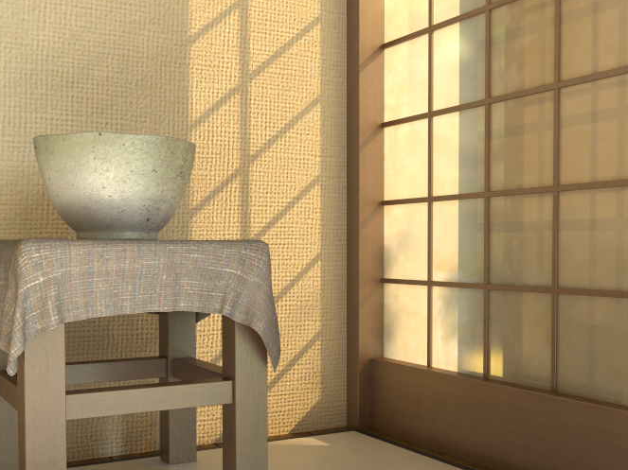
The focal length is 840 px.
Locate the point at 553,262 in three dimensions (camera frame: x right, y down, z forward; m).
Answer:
(0.59, 0.07, 2.04)

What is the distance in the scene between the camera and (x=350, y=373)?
8.86 ft

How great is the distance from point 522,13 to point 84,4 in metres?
1.17

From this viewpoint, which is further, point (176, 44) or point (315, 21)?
point (315, 21)

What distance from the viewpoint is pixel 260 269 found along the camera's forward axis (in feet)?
6.05

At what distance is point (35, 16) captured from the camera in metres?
2.28

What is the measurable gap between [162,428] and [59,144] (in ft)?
2.80

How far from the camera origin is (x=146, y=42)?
2.42 m

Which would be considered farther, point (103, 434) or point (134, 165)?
point (103, 434)

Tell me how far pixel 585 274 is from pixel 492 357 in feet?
1.33

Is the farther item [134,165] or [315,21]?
[315,21]

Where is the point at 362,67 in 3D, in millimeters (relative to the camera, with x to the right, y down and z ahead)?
(153, -528, 2682)

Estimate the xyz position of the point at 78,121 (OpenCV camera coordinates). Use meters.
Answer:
(-0.64, -0.31, 2.33)

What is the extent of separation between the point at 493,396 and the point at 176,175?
3.25 ft

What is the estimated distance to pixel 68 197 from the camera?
1.84 meters

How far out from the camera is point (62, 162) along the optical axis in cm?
181

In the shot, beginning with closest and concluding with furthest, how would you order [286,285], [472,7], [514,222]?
1. [514,222]
2. [472,7]
3. [286,285]

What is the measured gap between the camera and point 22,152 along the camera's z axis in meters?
2.25

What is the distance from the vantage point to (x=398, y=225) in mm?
2639

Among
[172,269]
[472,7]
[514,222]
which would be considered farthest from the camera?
[472,7]

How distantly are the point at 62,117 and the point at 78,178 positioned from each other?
0.56 meters

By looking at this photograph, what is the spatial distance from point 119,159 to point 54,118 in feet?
1.94

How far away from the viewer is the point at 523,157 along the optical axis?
7.05ft
